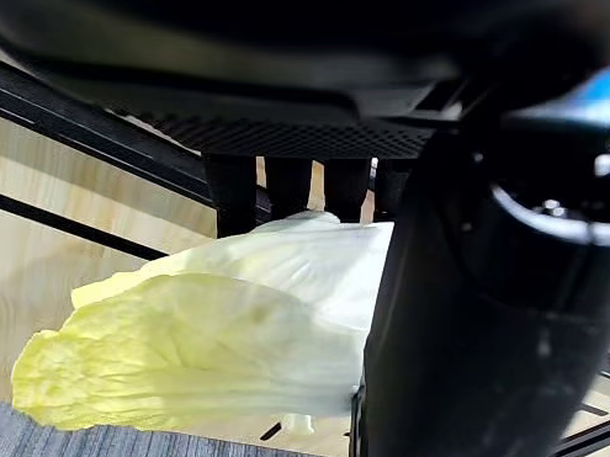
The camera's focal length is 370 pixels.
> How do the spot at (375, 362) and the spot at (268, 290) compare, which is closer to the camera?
the spot at (375, 362)
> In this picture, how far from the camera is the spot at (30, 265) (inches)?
about 14.4 inches
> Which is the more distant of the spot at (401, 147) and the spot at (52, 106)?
the spot at (52, 106)
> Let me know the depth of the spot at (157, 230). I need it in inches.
about 13.2 inches
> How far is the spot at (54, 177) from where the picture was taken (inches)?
about 11.9 inches
